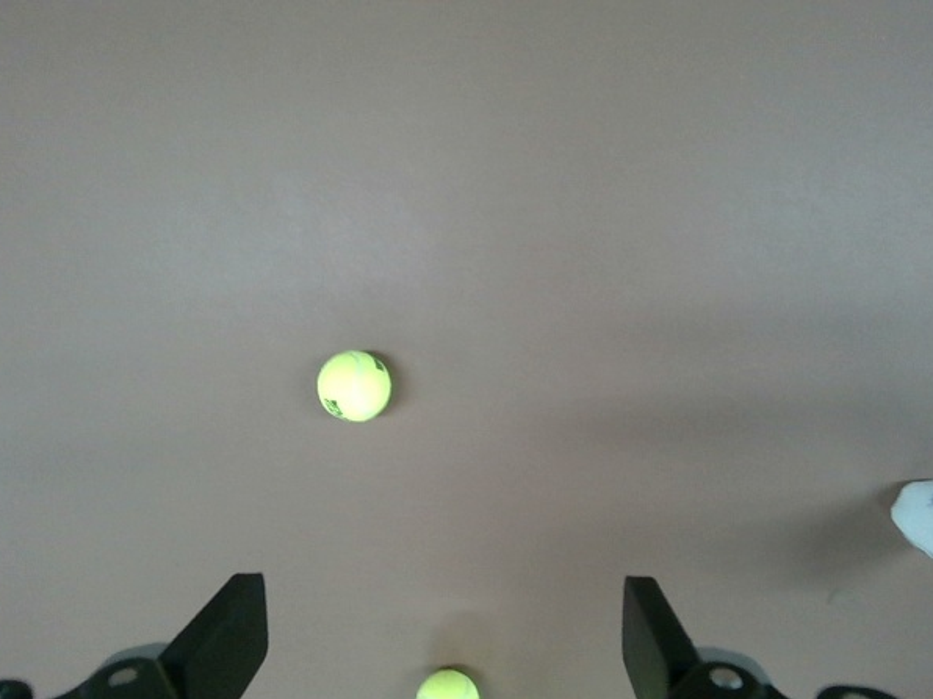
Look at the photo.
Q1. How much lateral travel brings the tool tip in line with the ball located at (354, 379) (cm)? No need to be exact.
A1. left: 11

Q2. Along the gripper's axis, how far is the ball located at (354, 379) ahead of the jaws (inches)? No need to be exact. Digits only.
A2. 16

